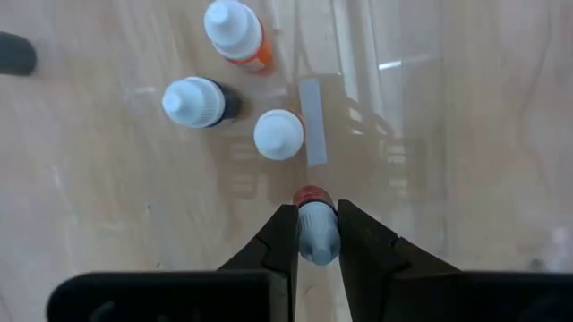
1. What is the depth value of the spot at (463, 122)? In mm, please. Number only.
128
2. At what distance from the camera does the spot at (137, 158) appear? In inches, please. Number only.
5.7
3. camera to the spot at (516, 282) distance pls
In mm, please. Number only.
35
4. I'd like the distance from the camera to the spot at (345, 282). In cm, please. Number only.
8.8
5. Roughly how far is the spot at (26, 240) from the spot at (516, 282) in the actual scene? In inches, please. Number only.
8.4
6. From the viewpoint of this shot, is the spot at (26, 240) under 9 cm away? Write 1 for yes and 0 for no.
0
